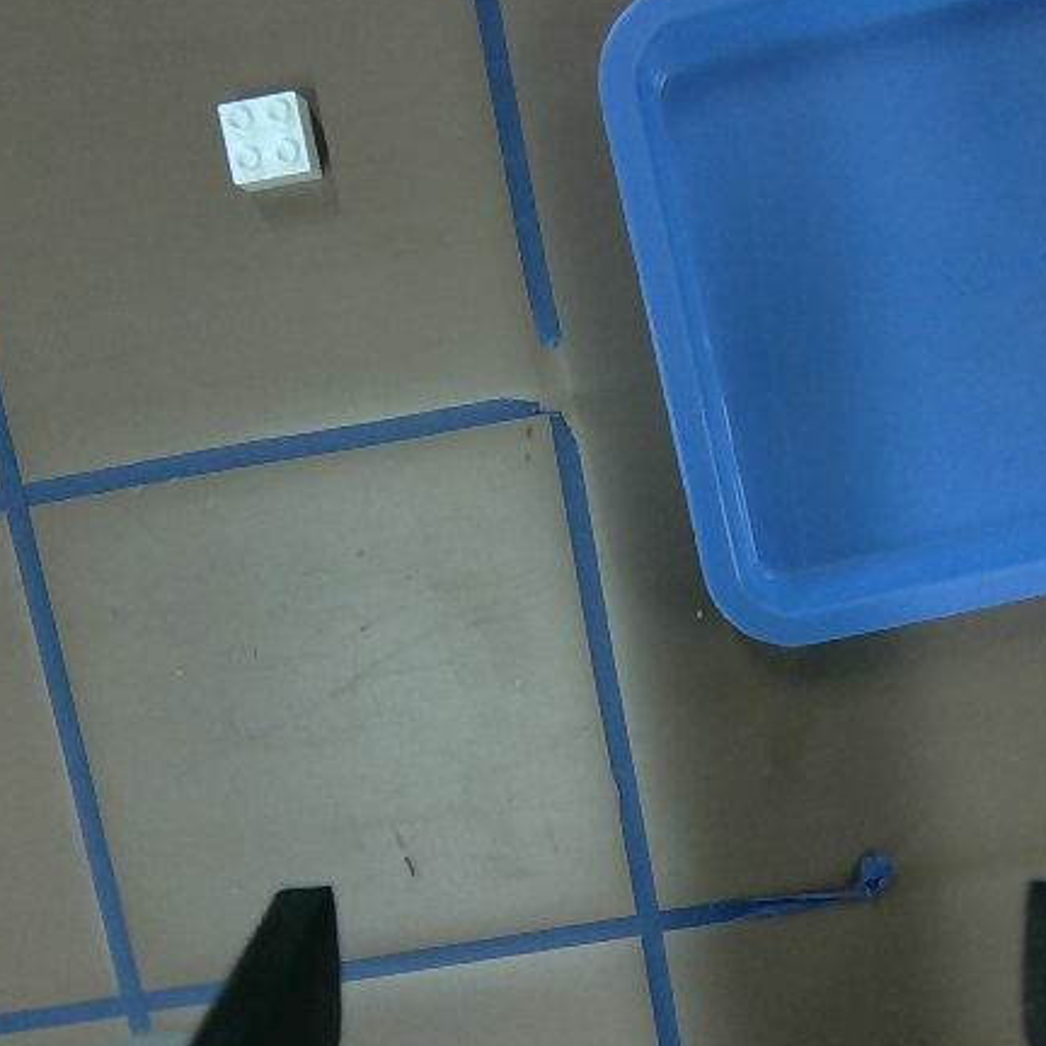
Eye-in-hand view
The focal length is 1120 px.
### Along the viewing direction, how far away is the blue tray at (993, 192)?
The camera is 46.5 cm from the blue tray at (993, 192).

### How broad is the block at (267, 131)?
3.5 cm wide.

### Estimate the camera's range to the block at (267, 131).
About 44.9 cm.

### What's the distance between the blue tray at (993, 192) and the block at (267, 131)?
They're about 29.7 cm apart.

